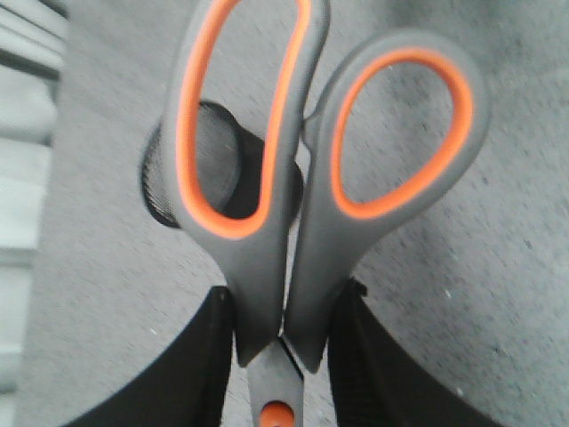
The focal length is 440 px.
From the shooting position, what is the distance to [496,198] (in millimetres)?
287

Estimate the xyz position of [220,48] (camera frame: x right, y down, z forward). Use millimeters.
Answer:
(-66, -151, 452)

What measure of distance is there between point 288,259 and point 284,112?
208mm

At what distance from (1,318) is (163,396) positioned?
512mm

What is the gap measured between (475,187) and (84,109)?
45.8 centimetres

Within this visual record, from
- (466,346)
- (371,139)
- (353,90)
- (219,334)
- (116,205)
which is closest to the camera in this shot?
(219,334)

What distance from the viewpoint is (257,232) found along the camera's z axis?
11.7 cm

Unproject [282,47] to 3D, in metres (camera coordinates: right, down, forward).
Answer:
(-0.003, -0.138, 0.411)

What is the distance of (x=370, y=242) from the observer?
119mm

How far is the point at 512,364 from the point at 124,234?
360 mm

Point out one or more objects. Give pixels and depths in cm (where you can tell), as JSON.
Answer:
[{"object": "bucket", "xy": [219, 169], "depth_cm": 29.3}, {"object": "scissors", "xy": [293, 195]}]

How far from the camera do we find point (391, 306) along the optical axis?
303mm

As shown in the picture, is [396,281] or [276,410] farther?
[396,281]

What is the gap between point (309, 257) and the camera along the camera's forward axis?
119mm

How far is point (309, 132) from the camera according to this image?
115 millimetres

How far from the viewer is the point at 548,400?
24.8 centimetres

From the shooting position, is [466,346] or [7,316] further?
[7,316]

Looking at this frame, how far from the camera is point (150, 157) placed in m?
0.32
